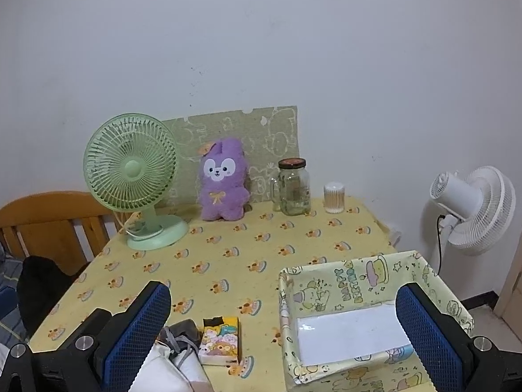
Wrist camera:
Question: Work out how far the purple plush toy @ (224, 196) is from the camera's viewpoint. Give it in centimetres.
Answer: 69.8 cm

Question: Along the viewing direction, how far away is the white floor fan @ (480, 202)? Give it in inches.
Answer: 25.6 in

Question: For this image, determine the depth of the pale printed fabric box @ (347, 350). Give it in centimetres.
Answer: 30.8 cm

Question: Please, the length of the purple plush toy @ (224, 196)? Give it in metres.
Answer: 0.224 m

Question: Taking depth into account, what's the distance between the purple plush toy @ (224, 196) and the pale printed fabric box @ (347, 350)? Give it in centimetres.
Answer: 50.2 cm

